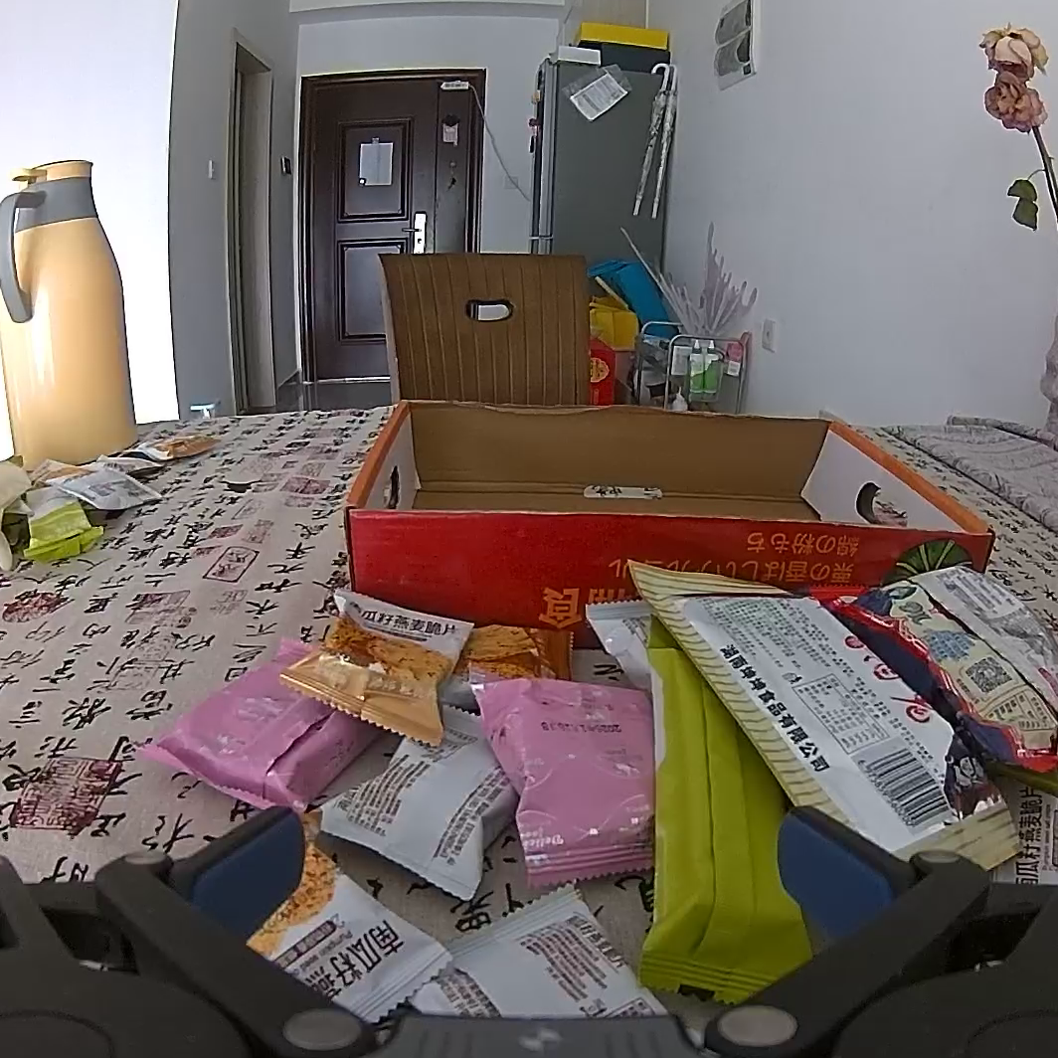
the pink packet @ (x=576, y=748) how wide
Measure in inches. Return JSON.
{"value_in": 2}
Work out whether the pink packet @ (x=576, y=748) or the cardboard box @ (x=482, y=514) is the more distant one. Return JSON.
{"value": "cardboard box"}
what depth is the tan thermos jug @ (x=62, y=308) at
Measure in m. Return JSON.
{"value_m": 0.54}
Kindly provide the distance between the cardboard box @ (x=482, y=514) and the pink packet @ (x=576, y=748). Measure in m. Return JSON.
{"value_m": 0.12}
